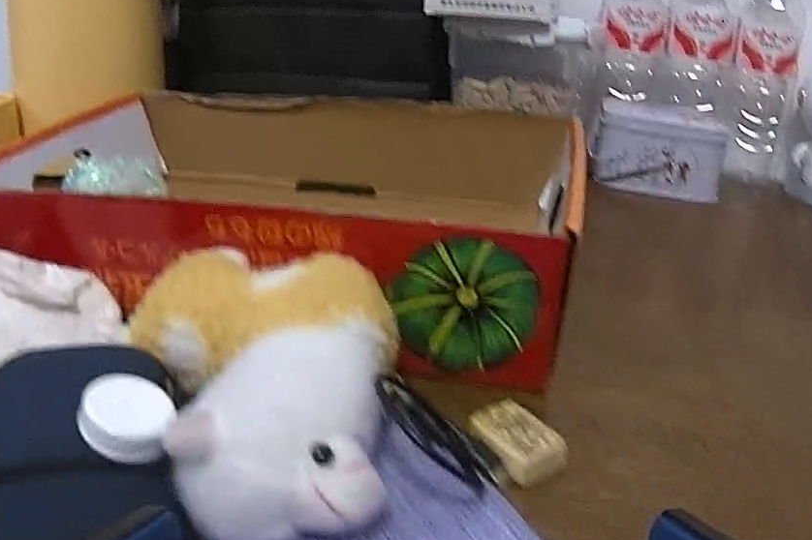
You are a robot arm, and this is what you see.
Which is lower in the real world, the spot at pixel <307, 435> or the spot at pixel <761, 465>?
The spot at pixel <761, 465>.
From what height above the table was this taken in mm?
Around 167 millimetres.
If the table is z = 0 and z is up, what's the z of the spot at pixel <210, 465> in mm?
Around 38 millimetres.
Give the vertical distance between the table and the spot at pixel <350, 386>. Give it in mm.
Around 45 millimetres.
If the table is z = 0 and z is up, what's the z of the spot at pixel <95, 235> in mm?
Around 53 millimetres.
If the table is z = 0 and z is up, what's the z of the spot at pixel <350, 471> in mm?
Around 34 millimetres.
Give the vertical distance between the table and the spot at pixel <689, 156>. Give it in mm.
Around 37 millimetres.
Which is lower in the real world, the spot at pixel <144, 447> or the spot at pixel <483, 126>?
The spot at pixel <144, 447>.
